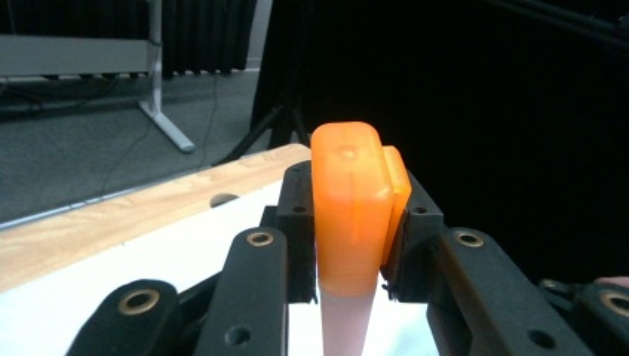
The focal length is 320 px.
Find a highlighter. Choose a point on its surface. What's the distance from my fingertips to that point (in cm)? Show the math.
Where the fingertips would meet: at (341, 199), depth ≈ 11.4 cm
Highlighter: at (356, 200), depth ≈ 7.3 cm
Ahead = object depth - fingertip depth = 7.3 - 11.4 = -4.1 cm
Right of the fingertips ≈ 0.0 cm
Down from the fingertips ≈ -0.2 cm
Straight-line distance = √(ahead² + right² + down²) = √((-4.1)² + 0.0² + (-0.2)²) = 4.1 cm
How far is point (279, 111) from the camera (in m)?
1.539
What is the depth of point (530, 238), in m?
1.024
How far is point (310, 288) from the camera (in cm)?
8.6
